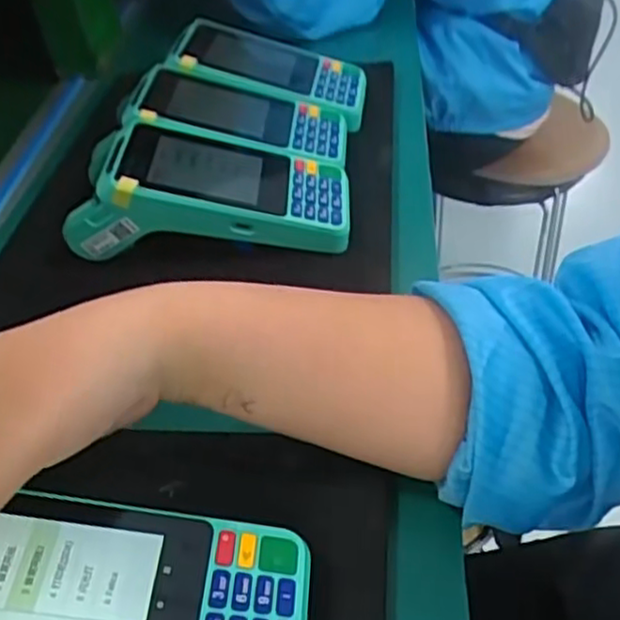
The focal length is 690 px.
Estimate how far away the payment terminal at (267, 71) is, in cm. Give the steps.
Edges: (183, 34), (364, 104)
True size ≈ 16.0 cm
Size in the image = √((364 - 183)² + (104 - 34)²) = 194 px
Depth = focal length · true size / size in the image = 690 · 16.0 / 194 = 56.9 cm
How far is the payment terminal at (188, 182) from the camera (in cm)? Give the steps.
Edges: (65, 218), (350, 209)
True size ≈ 18.3 cm
Size in the image = √((350 - 65)² + (218 - 209)²) = 285 px
Depth = focal length · true size / size in the image = 690 · 18.3 / 285 = 44.3 cm
